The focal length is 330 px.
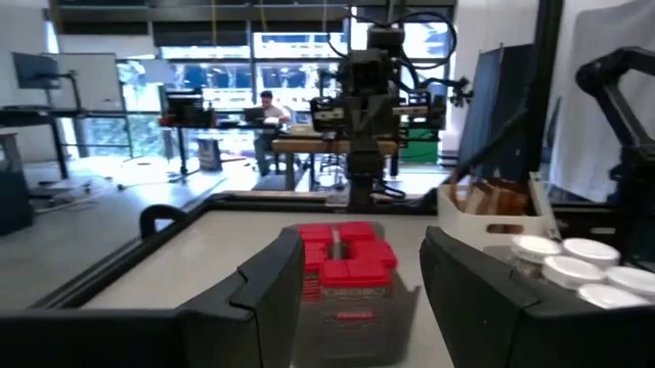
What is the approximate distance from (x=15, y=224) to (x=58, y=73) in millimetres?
1595

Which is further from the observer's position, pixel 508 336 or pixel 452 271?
pixel 452 271

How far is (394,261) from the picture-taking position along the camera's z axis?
33.5cm

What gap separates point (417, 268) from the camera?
1.653ft

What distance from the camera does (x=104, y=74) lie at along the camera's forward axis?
3375 millimetres

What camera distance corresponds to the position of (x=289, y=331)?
84mm

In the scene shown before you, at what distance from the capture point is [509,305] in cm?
6.1

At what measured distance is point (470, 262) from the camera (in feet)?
0.257

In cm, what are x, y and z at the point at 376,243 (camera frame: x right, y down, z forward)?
(5.1, 6.3, 37.4)

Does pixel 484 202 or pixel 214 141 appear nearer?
pixel 484 202

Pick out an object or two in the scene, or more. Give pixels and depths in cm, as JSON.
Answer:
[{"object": "red boxes", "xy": [348, 268], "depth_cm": 31.8}]

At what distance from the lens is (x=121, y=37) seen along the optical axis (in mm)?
3966

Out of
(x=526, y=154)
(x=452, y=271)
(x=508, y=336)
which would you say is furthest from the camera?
(x=526, y=154)

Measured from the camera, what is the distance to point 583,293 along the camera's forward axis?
0.254m

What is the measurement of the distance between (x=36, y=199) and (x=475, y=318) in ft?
14.493

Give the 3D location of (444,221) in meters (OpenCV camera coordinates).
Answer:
(0.215, 0.063, 0.628)

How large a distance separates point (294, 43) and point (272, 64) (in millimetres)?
367

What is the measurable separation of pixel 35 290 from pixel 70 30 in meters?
3.542
